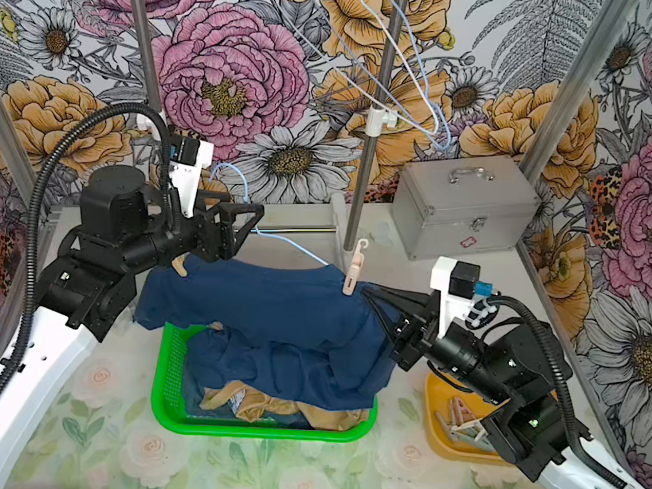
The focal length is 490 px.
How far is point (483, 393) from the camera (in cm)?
58.2
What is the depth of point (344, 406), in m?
0.797
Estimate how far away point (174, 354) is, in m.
0.902
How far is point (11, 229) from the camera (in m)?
1.147
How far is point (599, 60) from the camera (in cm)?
94.3
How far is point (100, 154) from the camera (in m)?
1.154
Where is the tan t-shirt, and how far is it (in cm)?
(249, 406), 80.4 cm
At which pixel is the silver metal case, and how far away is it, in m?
(475, 214), 1.049 m
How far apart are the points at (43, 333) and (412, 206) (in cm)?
83.8
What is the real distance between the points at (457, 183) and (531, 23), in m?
0.325
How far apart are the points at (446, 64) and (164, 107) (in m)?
0.587
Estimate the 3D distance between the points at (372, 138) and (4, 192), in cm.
81.2
